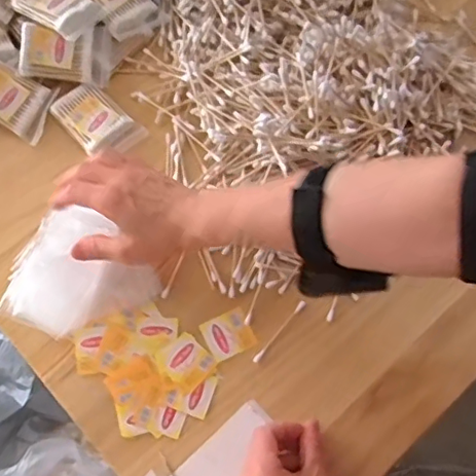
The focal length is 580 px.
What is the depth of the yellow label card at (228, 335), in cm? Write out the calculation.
Edge pixels: (206, 347), (250, 326)
Real span ≈ 4.3 cm
Span in the image = √((250 - 206)² + (347 - 326)²) = 49 px
Distance = focal length × real span / span in the image = 580 × 4.3 / 49 = 50.9 cm
